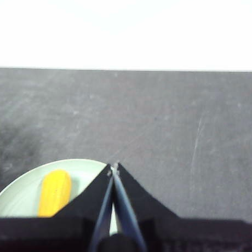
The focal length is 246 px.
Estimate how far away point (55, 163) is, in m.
0.40
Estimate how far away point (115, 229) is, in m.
0.31
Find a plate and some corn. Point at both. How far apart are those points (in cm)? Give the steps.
Plate: at (17, 196), depth ≈ 36.6 cm
Corn: at (55, 192), depth ≈ 33.1 cm
Difference across the image ≈ 6.6 cm
Depth difference = 36.6 - 33.1 = 3.5 cm
Total distance = √(difference across the image² + depth difference²) = √(6.6² + 3.5²) = 7.5 cm
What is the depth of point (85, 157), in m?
0.45
